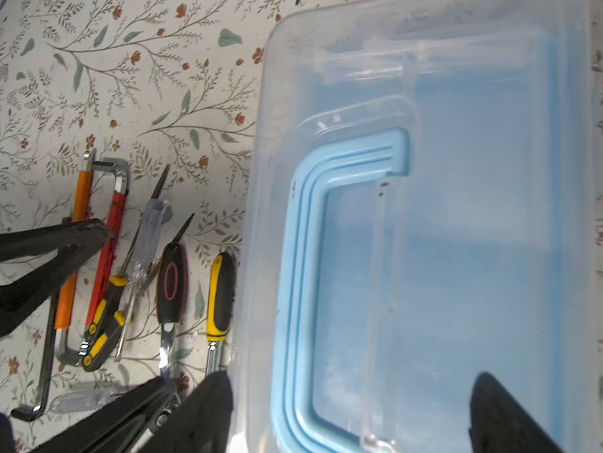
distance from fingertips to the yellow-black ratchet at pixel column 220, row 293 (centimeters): 22.9
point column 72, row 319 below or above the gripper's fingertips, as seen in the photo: above
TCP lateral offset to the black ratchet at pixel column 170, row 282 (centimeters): 15.7 to the left
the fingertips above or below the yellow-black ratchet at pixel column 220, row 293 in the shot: below
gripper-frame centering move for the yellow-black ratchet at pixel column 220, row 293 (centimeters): 10.6 to the left, 11.5 down
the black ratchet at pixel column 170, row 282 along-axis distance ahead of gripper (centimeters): 18.6
